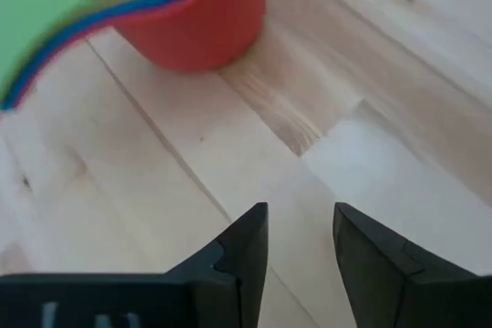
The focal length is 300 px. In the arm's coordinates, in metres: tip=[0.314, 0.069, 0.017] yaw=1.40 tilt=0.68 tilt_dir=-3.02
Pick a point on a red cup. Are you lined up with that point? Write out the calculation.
Red cup: pixel (194, 35)
Going straight down, the gripper lands at: (309, 223)
Error right in the image ≈ -0.043 m
Error up in the image ≈ 0.078 m
Image right, in the arm's axes = (cos(yaw), sin(yaw)) = (cos(1.40), sin(1.40)) = (0.170, 0.985)
Image up, in the arm's axes = (-sin(yaw), cos(yaw)) = (-0.985, 0.170)
Move = error right × image right + error up × image up = -0.043 × (0.170, 0.985) + 0.078 × (-0.985, 0.170) = (-0.084, -0.029) m
Goal = tip + move = (0.314, 0.069) + (-0.084, -0.029) = (0.230, 0.040) m
Length of the move = √((-0.084)² + (-0.029)²) = 0.089 m
Lined up (within 0.02 m)? 0.089 ≥ 0.02, so no
